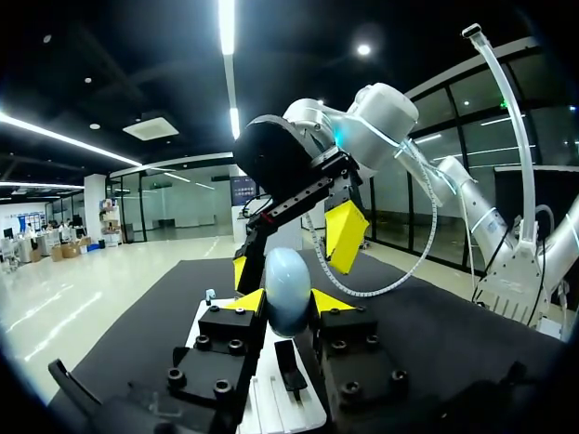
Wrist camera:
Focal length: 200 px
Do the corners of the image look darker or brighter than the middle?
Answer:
Darker
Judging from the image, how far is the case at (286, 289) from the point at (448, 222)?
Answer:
273.5 centimeters
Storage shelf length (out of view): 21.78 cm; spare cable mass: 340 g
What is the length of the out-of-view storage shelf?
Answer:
21.78 cm
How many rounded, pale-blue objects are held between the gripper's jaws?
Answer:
One
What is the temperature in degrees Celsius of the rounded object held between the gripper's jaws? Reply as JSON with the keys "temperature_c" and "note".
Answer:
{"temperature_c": null, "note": "can't be told from the photo"}
